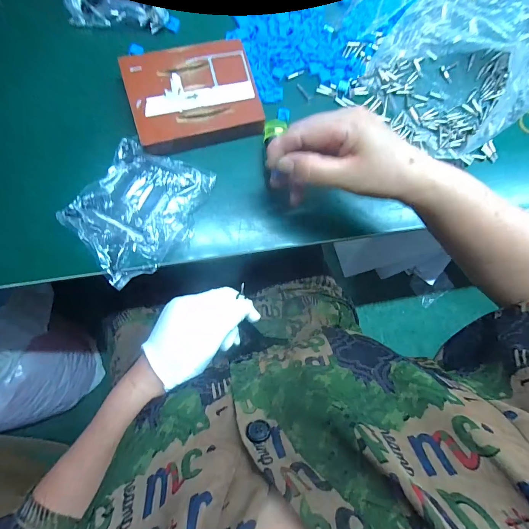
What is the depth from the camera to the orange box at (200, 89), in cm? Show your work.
Opposite edges: (129, 106), (253, 78)
True size parallel to the image plane ≈ 14.3 cm
Size in the image = √((253 − 129)² + (106 − 78)²) = 127 px
Focal length ≈ 300 px
Depth = focal length × true size ÷ size in the image = 300 × 14.3 ÷ 127 = 33.8 cm
